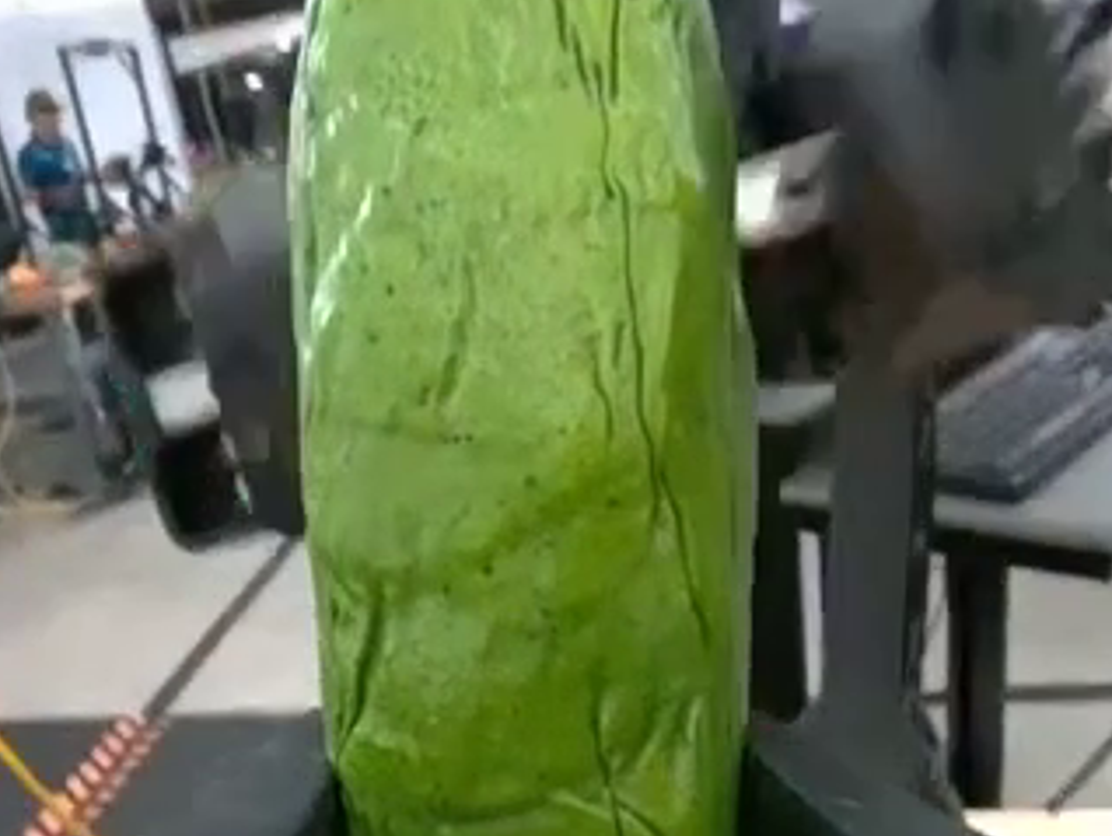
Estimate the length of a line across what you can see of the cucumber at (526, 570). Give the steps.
True span ≈ 3.3 cm
Opposite edges: (312, 570), (746, 570)
Span in pixels = 746 - 312 = 434 px
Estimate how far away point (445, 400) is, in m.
0.08
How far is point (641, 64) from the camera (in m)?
0.08
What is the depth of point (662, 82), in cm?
7.9
